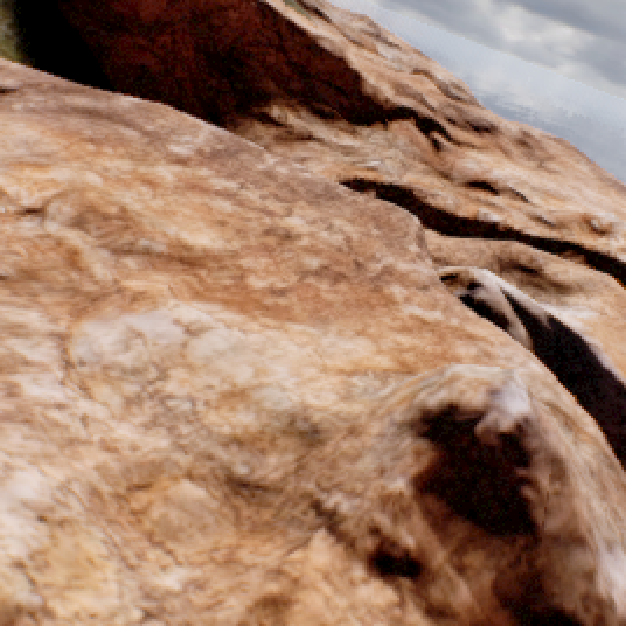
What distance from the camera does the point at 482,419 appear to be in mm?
13473

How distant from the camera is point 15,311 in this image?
15555 mm

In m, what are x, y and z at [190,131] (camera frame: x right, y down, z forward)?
(-3.98, -6.12, 24.60)

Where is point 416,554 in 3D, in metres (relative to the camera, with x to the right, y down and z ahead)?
(1.73, 3.74, 12.52)

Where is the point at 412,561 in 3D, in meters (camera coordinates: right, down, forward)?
(1.64, 3.82, 12.43)

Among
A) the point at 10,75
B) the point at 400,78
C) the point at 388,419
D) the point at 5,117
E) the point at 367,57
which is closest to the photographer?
the point at 388,419

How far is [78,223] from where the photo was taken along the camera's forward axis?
19268 millimetres

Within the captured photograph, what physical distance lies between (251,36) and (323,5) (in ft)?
67.0

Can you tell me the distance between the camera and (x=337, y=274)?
66.5 ft

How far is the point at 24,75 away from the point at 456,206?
61.9ft

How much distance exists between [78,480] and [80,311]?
16.4 feet

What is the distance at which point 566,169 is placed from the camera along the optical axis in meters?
47.5

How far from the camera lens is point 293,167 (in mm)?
24693

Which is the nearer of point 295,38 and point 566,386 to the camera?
point 566,386

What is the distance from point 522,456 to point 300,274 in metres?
8.49

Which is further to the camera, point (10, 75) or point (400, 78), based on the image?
point (400, 78)

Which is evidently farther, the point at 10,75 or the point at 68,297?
the point at 10,75

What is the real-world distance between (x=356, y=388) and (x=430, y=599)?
15.6 ft

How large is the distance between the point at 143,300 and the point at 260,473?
5437mm

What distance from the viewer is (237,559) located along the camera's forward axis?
12175 millimetres

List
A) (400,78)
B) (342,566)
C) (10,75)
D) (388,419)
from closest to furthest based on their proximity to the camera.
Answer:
1. (342,566)
2. (388,419)
3. (10,75)
4. (400,78)

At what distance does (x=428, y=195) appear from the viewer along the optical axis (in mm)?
34511

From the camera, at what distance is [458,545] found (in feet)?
41.7
